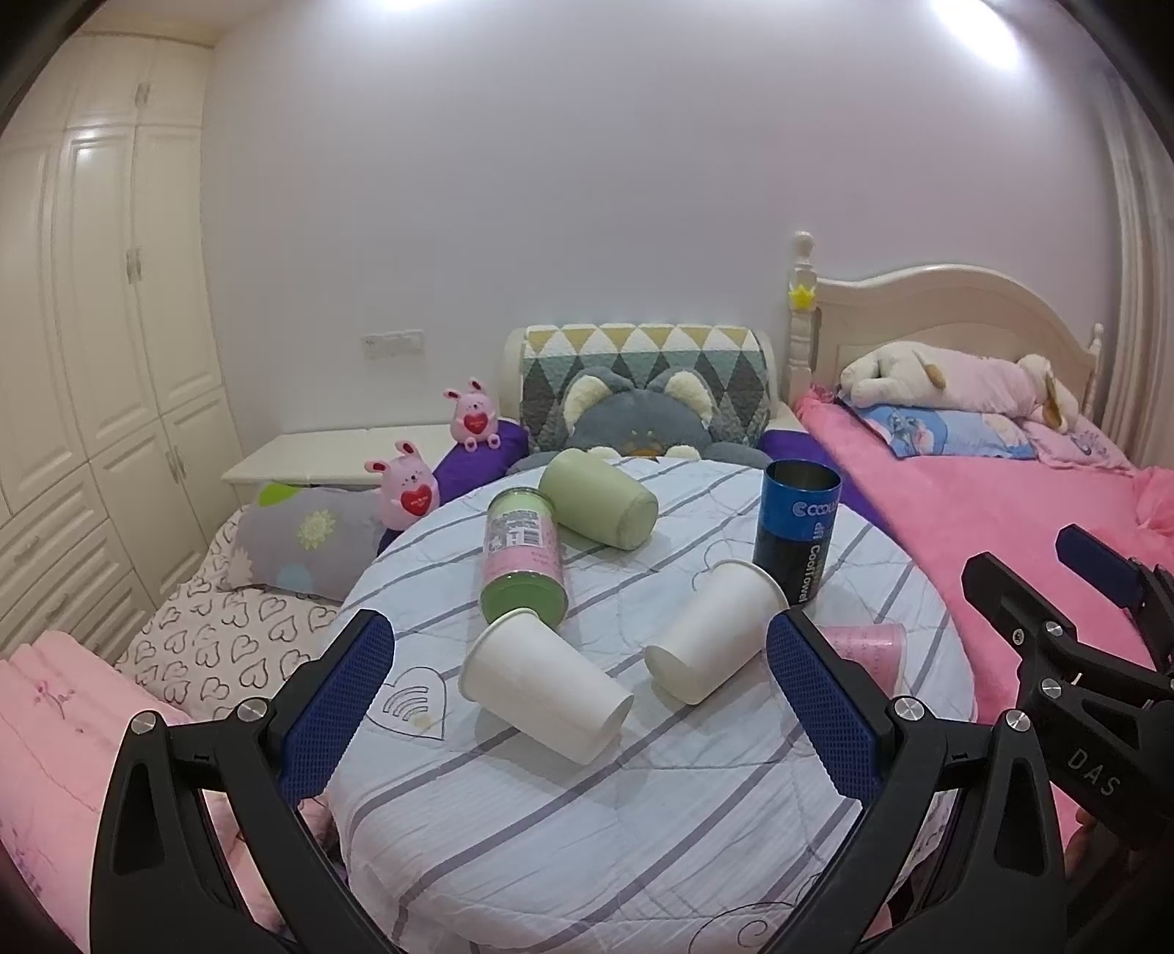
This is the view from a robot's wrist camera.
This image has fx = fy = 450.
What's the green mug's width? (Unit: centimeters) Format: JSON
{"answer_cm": 7.5}
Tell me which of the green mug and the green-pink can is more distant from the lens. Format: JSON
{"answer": "green mug"}
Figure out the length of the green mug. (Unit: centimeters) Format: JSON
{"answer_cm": 12.2}
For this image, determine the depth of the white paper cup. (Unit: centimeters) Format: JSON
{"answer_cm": 23.1}
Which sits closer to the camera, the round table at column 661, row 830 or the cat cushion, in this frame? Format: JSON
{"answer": "round table"}
